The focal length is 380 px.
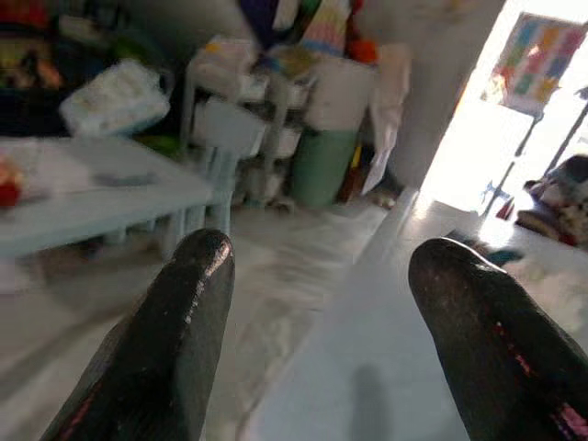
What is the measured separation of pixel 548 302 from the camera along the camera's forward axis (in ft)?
1.35

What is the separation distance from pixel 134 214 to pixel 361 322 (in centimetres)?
73.7

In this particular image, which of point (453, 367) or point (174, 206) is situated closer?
point (453, 367)

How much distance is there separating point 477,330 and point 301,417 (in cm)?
20.2

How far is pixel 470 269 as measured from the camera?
0.08 m

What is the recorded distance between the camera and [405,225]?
618mm

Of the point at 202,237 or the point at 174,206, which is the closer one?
the point at 202,237

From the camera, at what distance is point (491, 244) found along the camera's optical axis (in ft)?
2.20

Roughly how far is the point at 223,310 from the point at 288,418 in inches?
7.13

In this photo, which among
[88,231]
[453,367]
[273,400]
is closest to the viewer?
[453,367]

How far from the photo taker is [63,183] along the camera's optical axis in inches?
36.86

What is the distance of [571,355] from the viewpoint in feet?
0.20

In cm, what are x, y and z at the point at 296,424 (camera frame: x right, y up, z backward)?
(0.1, -13.1, -23.6)

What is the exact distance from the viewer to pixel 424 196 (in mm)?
814

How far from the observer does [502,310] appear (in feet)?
0.22

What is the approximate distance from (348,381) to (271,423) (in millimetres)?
72

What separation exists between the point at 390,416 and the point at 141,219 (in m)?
0.82

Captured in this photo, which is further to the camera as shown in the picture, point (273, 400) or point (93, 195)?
point (93, 195)

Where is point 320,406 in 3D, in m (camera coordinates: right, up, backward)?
(0.017, -0.128, -0.251)

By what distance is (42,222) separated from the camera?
2.665ft

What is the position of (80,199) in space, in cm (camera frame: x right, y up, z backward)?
(-51.6, 4.3, -89.6)

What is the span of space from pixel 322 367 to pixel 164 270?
23.3 cm

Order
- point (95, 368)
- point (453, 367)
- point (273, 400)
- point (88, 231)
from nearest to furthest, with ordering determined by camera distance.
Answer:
point (95, 368) < point (453, 367) < point (273, 400) < point (88, 231)
